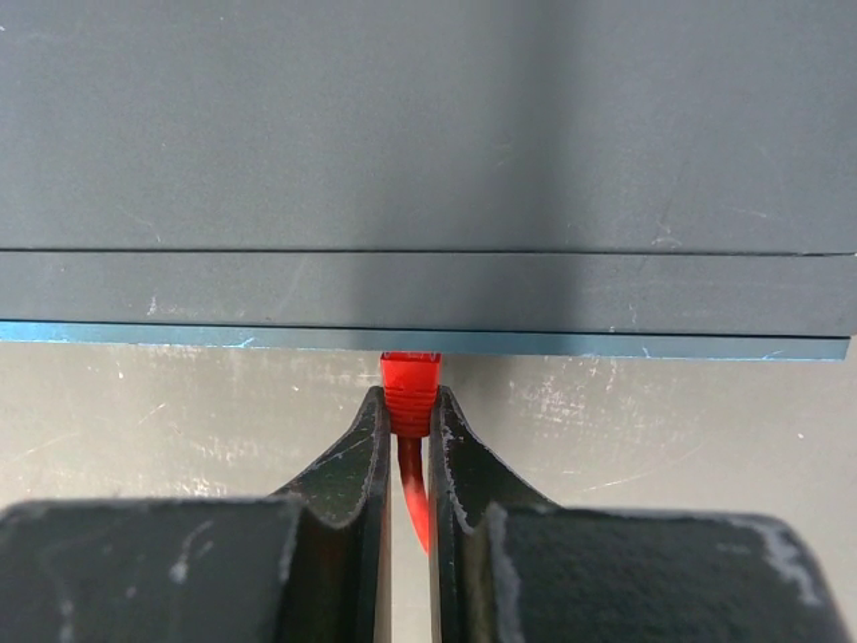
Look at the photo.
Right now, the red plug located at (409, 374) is 29mm from the gripper tips.
